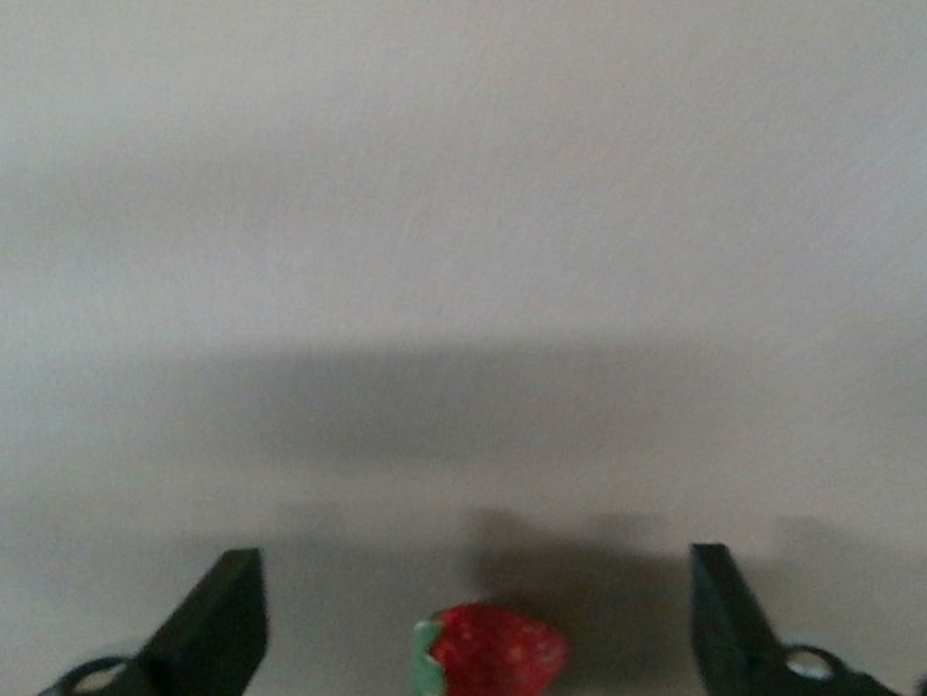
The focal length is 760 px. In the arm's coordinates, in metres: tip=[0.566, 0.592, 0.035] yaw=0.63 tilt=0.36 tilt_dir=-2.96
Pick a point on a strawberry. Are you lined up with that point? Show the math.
Strawberry: pixel (484, 673)
Spot straight below the gripper: (519, 527)
Error right in the picture ≈ -0.001 m
Error up in the picture ≈ -0.027 m
Picture right, in the arm's axes = (cos(yaw), sin(yaw)) = (cos(0.63), sin(0.63)) = (0.808, 0.589)
Picture up, in the arm's axes = (-sin(yaw), cos(yaw)) = (-0.589, 0.808)
Move = error right × picture right + error up × picture up = -0.001 × (0.808, 0.589) + (-0.027) × (-0.589, 0.808) = (0.015, -0.022) m
New position = tip + move = (0.566, 0.592) + (0.015, -0.022) = (0.581, 0.570) m
Distance to move = √(0.015² + (-0.022)²) = 0.027 m
Lined up (within 0.02 m)? 0.027 ≥ 0.02, so no
